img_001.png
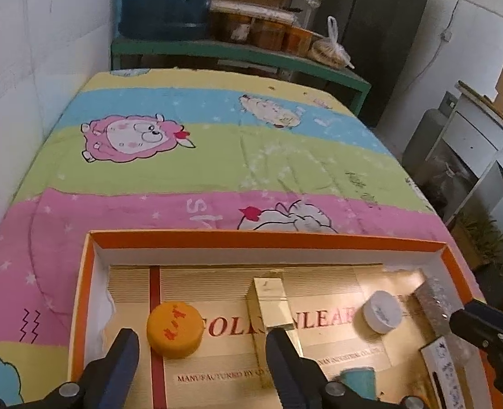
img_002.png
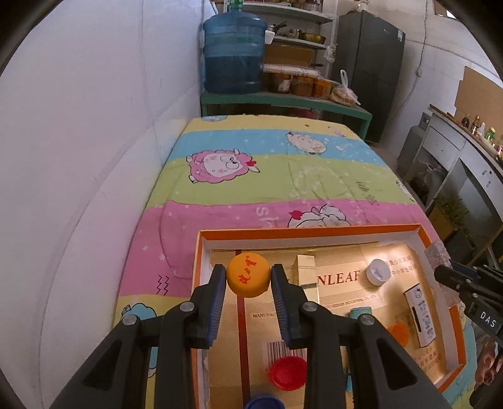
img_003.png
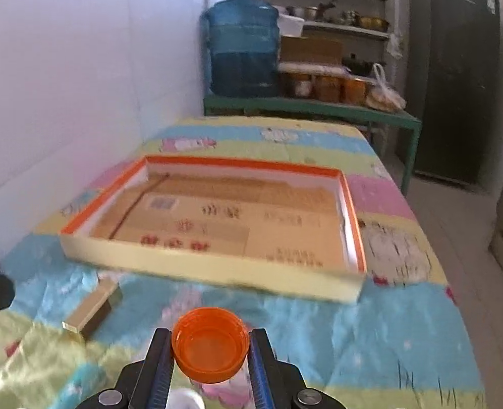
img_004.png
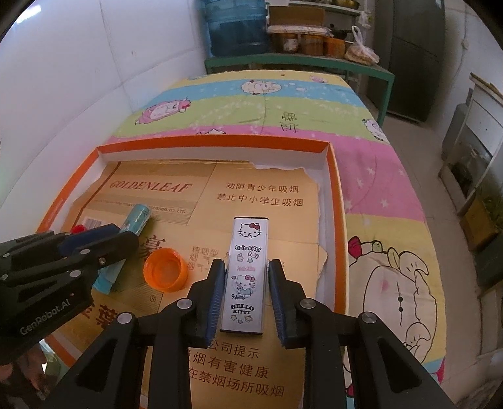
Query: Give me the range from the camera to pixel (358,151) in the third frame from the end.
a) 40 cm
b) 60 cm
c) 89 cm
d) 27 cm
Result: a
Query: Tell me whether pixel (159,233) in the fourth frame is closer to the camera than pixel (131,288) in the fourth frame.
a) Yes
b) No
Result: b
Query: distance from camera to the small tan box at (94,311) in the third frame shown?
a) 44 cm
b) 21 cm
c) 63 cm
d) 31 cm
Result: b
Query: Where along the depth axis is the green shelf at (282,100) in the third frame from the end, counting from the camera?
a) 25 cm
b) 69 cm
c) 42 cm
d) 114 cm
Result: b
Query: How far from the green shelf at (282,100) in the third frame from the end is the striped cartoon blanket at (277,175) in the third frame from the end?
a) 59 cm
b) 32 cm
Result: a
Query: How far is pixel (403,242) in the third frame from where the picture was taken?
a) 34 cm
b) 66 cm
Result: a
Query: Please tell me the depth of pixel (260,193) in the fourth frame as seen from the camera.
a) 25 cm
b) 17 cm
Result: b
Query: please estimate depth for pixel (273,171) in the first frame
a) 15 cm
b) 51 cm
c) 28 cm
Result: c
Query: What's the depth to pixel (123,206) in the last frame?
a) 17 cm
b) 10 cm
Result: a
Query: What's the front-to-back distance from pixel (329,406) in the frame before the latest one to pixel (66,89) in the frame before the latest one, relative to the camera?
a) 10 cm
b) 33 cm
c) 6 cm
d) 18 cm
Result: b
